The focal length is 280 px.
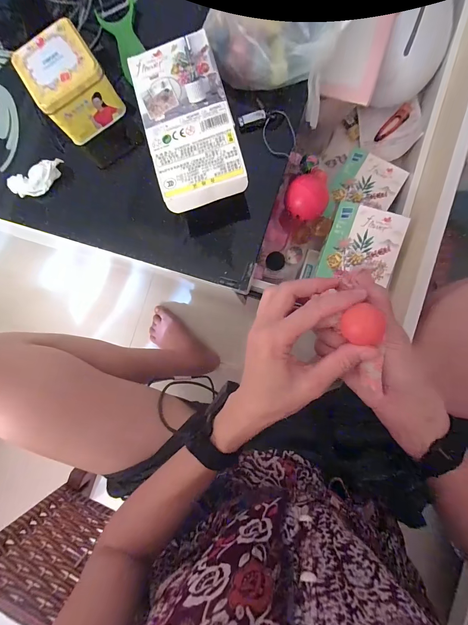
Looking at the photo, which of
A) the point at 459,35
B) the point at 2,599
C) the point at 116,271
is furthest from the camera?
the point at 116,271

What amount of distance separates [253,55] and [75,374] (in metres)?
0.504

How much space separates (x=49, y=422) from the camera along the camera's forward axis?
16.46 inches

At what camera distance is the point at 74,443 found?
1.454ft

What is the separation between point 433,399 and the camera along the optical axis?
25.4 cm

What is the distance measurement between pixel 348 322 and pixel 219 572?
0.716ft

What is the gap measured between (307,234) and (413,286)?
0.508 ft

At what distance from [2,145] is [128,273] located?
0.352m

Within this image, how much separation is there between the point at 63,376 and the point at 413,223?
22.42 inches

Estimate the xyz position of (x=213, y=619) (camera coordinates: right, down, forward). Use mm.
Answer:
(-13, 199, 184)

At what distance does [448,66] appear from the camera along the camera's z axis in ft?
1.465

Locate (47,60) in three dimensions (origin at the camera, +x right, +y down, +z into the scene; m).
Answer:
(-0.224, -0.303, 0.341)

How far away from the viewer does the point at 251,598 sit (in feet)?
0.664

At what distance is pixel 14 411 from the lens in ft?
1.250

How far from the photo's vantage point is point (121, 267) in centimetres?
73.0

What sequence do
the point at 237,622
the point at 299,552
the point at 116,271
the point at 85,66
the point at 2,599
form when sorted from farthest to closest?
the point at 116,271 → the point at 2,599 → the point at 85,66 → the point at 299,552 → the point at 237,622

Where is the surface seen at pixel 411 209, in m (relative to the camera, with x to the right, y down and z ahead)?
(0.273, -0.158, 0.435)

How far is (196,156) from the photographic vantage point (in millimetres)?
323

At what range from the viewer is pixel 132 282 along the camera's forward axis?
2.413ft

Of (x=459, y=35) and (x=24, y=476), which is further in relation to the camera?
(x=24, y=476)

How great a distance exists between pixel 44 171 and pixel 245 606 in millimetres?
514

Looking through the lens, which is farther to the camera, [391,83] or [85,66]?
[391,83]
